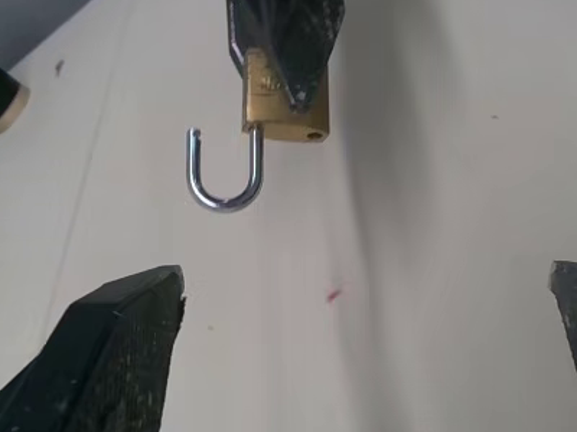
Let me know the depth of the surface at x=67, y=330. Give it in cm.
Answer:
~7.2 centimeters.
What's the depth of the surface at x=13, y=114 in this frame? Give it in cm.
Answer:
~62.4 centimeters.
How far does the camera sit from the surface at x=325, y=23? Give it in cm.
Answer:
~13.3 centimeters.
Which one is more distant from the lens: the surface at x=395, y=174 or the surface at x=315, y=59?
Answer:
The surface at x=395, y=174.
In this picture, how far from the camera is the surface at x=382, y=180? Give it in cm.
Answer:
~23.5 centimeters.
